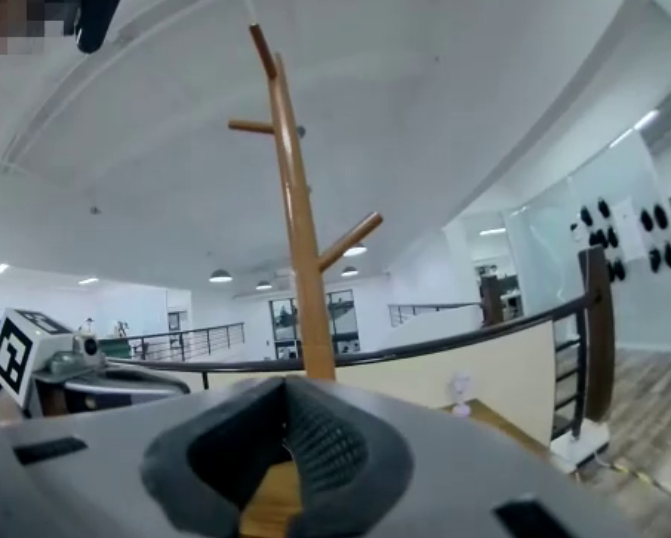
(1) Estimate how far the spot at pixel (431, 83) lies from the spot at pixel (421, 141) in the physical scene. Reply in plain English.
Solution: Roughly 0.81 meters.
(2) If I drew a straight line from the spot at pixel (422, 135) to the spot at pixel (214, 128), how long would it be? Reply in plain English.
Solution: Best guess: 2.70 meters.
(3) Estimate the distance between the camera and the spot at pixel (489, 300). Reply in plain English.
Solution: It's about 2.34 meters away.
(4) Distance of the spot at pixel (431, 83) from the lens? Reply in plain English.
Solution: Maybe 2.11 meters.
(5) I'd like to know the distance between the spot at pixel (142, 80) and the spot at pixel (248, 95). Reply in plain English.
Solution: They're about 1.14 meters apart.
